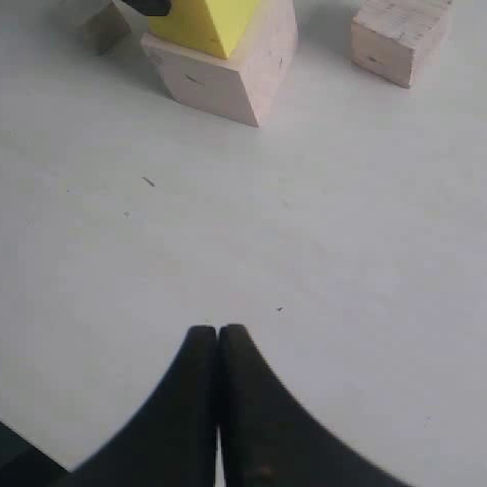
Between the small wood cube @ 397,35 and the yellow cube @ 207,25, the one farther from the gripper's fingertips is the small wood cube.
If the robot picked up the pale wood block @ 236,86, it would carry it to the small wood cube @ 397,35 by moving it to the right in the frame.
